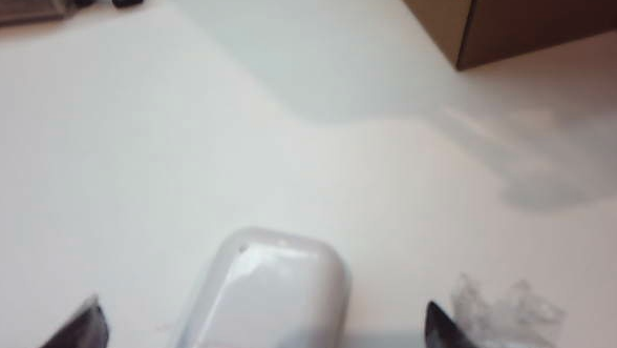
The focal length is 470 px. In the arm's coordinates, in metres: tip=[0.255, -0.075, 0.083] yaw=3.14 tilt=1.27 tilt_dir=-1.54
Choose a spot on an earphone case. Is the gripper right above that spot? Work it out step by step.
Earphone case: pixel (263, 307)
Spot straight below the gripper: below the image
Gap right in the image ≈ -0.008 m
Gap up in the image ≈ 0.021 m
Image right, in the arm's axes = (cos(yaw), sin(yaw)) = (cos(3.14), sin(3.14)) = (-1.000, 0.002)
Image up, in the arm's axes = (-sin(yaw), cos(yaw)) = (-0.002, -1.000)
Move = gap right * image right + gap up * image up = -0.008 * (-1.000, 0.002) + 0.021 * (-0.002, -1.000) = (0.008, -0.021) m
Target = tip + move = (0.255, -0.075) + (0.008, -0.021) = (0.263, -0.096) m
Distance to move = sqrt(0.008^2 + (-0.021)^2) = 0.022 m
Lined up (within 0.02 m)? 0.022 >= 0.02, so no
